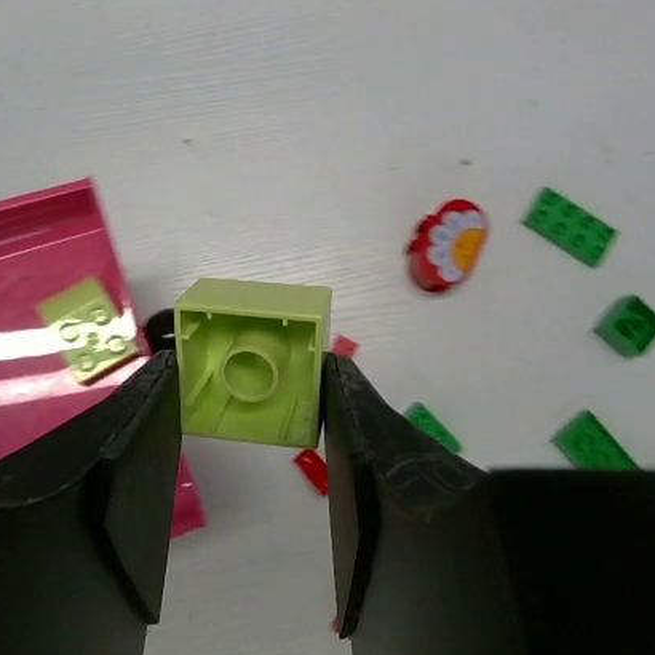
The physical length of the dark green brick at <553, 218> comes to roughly 6 centimeters.
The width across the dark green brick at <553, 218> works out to 3 centimeters.
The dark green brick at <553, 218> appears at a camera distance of 46 centimeters.
